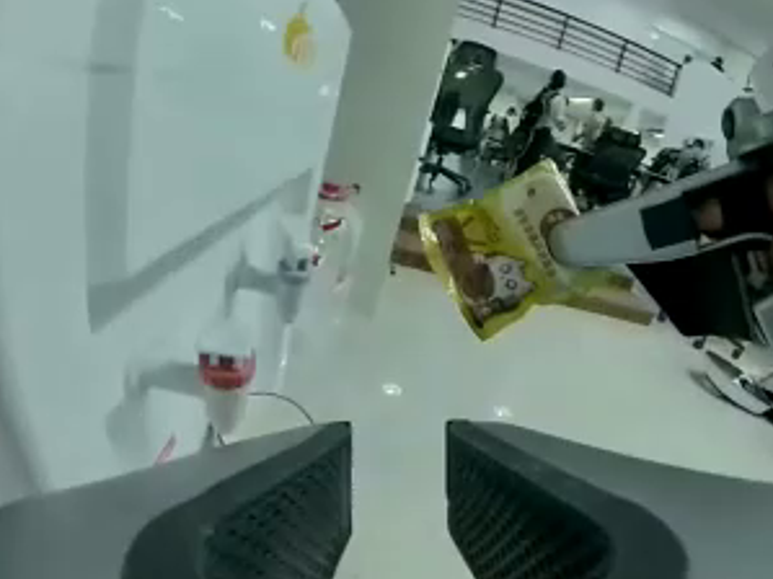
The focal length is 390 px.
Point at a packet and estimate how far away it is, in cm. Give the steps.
Position in the image: (484, 246)
Edge pixels: (483, 196), (536, 303)
Span in pixels = sqrt((536 - 483)^2 + (303 - 196)^2) = 119 px
Real span ≈ 7.0 cm
Depth = focal length * real span / span in pixels = 390 * 7.0 / 119 = 22.9 cm
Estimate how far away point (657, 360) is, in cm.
202.8
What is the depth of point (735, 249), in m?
0.160
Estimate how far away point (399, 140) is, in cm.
145.7
